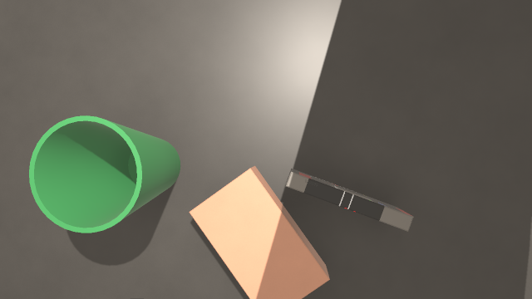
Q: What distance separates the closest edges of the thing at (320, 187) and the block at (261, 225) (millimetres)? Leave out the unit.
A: 14
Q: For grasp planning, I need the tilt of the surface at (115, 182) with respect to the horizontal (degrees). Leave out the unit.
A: 84
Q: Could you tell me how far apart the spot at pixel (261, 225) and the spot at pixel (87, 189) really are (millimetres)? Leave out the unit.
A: 125
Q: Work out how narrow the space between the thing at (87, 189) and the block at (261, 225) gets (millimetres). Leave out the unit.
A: 26
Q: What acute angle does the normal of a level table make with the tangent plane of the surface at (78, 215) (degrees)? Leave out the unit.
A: 6
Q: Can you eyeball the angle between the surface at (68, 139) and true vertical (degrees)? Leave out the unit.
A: 6
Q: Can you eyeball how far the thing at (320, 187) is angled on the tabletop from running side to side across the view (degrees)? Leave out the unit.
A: 20
